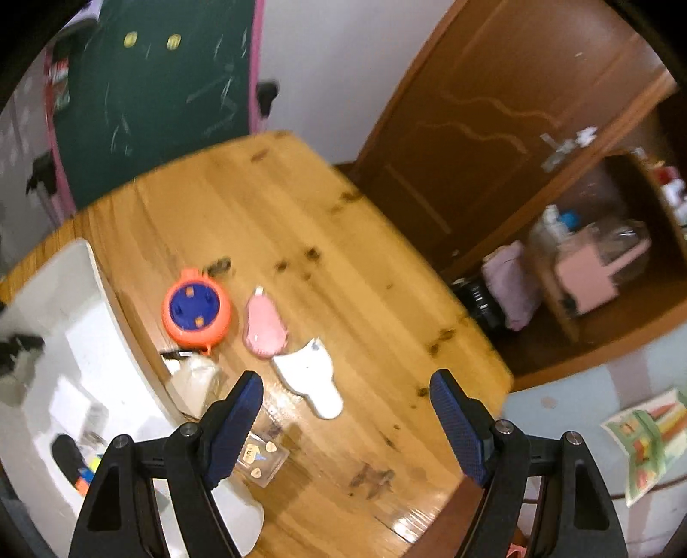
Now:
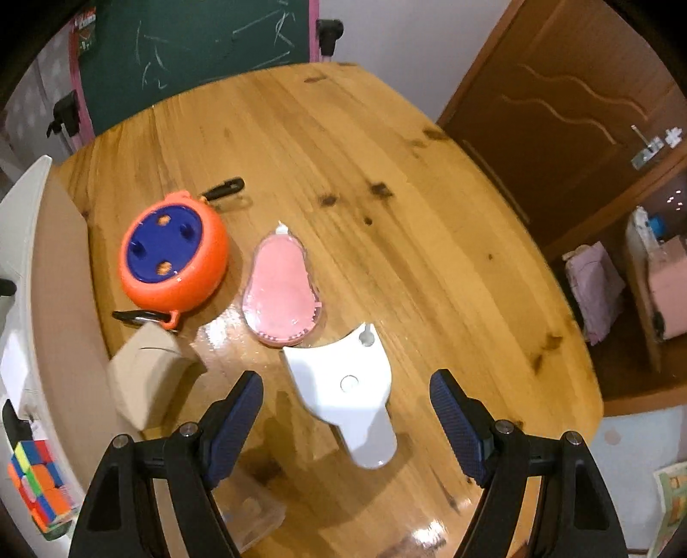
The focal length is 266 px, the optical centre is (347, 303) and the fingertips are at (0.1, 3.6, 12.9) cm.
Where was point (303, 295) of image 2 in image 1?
[278, 327]
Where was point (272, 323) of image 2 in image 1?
[264, 345]
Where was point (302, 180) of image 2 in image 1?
[262, 251]
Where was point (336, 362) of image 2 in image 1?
[301, 361]
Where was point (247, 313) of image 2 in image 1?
[248, 341]
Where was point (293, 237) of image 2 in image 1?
[266, 294]
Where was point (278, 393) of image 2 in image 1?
[272, 383]
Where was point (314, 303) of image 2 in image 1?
[284, 331]
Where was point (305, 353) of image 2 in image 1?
[283, 358]
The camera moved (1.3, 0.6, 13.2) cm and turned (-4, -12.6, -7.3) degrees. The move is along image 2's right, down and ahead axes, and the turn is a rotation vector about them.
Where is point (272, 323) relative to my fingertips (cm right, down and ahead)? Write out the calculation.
Match in image 1: (264, 345)
Lens distortion: small
Without the rotation = (264, 345) rotated by (4, 12.6, 7.3) degrees = (322, 318)
Shift in x = 322 − 272 = 50 px
Pixels from centre = 322 − 347 = -25 px
Depth = (focal length × move right − pixels from centre × move ahead) ÷ shift = (266 × 1.3 − (-25) × 13.2) ÷ 50 = (345.8 − (-330)) ÷ 50 = 675.8 ÷ 50 = 13.5 cm
Right of the camera = (x − centre x) × depth ÷ focal length = (272 − 347) × 13.5 ÷ 266 = -3.8 cm
Down from the camera = (y − centre y) × depth ÷ focal length = (323 − 303) × 13.5 ÷ 266 = 1.0 cm
Offset = (right, down, depth) − fingertips = (-3.8, 1.0, 13.5) − (0.1, 3.6, 12.9) = (-3.9, -2.6, 0.6) cm
Between the fingers? no
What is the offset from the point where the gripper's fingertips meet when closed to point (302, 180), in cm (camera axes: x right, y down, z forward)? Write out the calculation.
Match in image 1: (262, 251)
Lens distortion: too large to triangulate
Depth by eye ≈ 19.9 cm
Right of the camera ≈ -3.7 cm
Down from the camera ≈ -10.1 cm
Offset = (right, down, depth) − fingertips = (-3.7, -10.1, 19.9) − (0.1, 3.6, 12.9) = (-3.8, -13.7, 7.0) cm
Between the fingers? no
